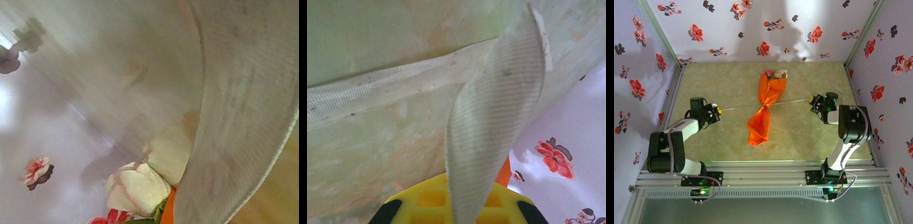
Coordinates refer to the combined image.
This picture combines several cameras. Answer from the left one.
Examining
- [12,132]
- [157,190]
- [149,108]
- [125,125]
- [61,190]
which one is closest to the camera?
[149,108]

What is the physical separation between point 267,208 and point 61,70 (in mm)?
181

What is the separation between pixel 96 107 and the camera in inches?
10.71

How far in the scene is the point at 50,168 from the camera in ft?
1.421

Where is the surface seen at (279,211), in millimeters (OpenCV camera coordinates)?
(52, 39, 124)

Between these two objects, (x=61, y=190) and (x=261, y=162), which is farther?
(x=61, y=190)

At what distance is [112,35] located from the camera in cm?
10.8

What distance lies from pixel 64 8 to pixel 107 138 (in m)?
0.322

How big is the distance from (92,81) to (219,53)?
139 mm

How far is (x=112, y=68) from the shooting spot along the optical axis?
0.141 metres

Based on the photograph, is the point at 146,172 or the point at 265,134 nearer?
the point at 265,134

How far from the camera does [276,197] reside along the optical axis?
0.373 ft

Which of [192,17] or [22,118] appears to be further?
[22,118]

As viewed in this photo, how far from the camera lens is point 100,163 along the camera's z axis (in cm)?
47.1

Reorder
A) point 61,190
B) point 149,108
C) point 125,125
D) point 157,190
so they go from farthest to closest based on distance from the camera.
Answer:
1. point 61,190
2. point 157,190
3. point 125,125
4. point 149,108

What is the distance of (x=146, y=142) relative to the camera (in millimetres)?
228

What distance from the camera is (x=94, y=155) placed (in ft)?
1.517

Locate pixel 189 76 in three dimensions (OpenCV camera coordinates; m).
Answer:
(0.011, -0.010, 0.088)

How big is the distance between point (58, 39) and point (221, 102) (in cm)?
12.5

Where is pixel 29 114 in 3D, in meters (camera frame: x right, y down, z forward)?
(-0.144, 0.003, 0.401)

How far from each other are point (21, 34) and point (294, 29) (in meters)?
0.248

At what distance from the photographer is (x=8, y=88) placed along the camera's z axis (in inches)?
14.99
